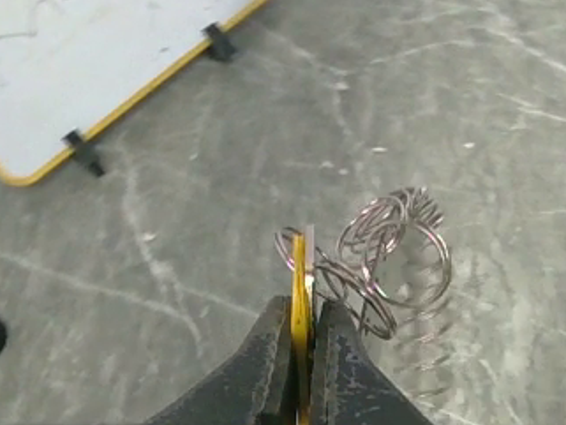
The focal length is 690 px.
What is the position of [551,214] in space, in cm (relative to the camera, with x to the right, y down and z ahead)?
(17.9, 0.1, 44.8)

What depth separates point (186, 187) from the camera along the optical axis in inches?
21.93

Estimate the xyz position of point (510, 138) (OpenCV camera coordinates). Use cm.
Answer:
(16.5, -5.4, 49.0)

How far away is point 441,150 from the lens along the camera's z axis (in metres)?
0.50

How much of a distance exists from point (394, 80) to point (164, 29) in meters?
0.20

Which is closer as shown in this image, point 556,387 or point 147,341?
point 556,387

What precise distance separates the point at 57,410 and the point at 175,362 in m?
0.09

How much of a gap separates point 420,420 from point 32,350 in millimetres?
484

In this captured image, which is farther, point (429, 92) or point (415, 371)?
point (429, 92)

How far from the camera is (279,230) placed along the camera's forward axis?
507 mm

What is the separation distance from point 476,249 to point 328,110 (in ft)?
0.57

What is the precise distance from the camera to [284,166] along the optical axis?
0.54 metres

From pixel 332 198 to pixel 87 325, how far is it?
0.20 metres

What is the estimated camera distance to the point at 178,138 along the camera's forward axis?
588 mm

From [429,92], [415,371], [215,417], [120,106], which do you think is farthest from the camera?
[120,106]

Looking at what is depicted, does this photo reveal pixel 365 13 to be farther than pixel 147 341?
Yes

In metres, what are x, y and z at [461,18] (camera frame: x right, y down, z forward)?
(0.148, -0.160, 0.567)

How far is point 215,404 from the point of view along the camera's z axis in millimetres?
90

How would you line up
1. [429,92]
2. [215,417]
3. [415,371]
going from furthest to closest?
[429,92]
[415,371]
[215,417]

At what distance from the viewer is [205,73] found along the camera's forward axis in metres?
0.62

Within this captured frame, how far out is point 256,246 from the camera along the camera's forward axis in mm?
506

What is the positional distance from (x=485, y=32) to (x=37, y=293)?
0.41 meters

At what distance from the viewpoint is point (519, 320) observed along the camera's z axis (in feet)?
1.37
